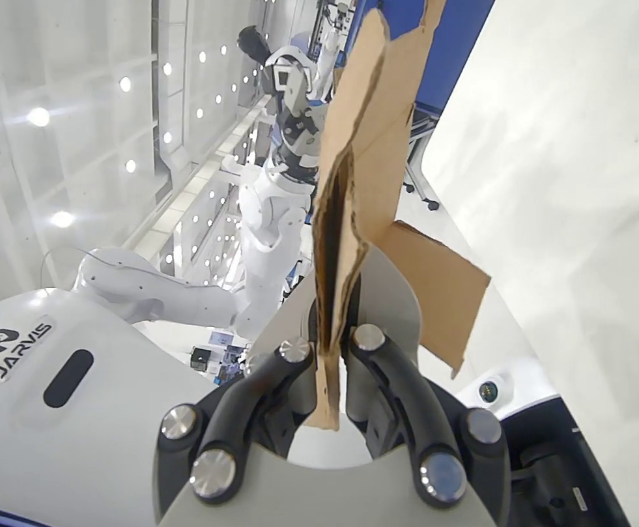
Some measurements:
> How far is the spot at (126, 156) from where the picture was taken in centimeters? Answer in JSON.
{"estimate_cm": 511.1}
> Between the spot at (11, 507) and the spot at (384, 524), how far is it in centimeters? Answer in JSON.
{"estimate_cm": 37.3}
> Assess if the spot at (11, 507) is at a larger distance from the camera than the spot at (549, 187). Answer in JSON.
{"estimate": false}
